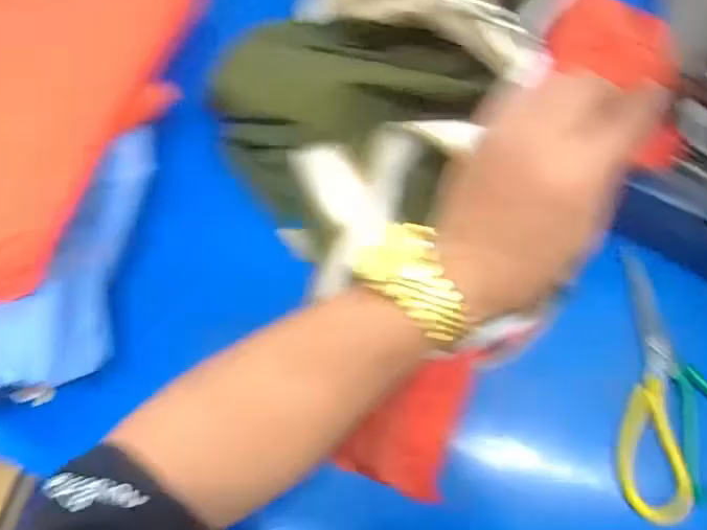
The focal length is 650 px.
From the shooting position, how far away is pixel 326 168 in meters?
0.44

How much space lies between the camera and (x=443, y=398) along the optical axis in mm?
394

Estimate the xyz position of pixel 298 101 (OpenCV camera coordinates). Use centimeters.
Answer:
(-3.4, -11.4, 43.8)

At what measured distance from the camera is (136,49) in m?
0.42

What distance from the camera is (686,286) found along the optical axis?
45.7 cm

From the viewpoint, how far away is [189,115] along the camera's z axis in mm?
472

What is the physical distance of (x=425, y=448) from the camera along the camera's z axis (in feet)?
1.27

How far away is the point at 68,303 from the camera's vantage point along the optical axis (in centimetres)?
41.5

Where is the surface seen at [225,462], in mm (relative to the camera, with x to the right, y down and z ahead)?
(-64, 101, 313)

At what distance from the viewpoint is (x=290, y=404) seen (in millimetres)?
316

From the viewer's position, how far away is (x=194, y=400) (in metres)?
0.33

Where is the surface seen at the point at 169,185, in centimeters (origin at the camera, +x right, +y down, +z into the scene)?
(-13.7, -6.2, 47.3)
